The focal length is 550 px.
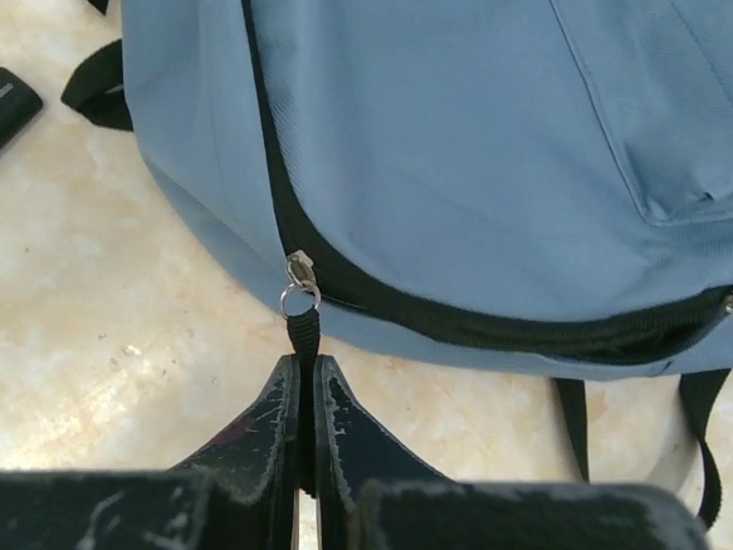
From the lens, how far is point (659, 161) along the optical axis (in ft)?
0.765

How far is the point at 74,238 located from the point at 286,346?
106mm

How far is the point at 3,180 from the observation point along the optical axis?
22.5 centimetres

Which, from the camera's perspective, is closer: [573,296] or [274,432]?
[274,432]

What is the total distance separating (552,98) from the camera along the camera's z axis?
0.792ft

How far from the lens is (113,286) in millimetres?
232

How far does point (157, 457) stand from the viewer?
22.4 centimetres

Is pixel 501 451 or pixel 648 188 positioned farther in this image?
pixel 501 451

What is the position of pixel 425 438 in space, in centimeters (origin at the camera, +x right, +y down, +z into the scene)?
(2.8, 7.9, 26.5)

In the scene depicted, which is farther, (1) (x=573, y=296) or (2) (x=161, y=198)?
(2) (x=161, y=198)

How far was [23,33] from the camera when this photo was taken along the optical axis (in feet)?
0.790

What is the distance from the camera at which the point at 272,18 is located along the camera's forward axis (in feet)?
0.613

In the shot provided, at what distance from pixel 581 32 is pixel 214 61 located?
0.168 m

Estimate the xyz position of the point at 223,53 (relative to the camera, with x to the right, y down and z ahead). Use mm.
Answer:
(-47, -73, 177)

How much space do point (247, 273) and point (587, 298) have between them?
14.3 centimetres

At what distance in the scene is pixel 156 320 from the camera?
23.5 cm

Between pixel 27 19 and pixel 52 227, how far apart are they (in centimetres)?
10.1
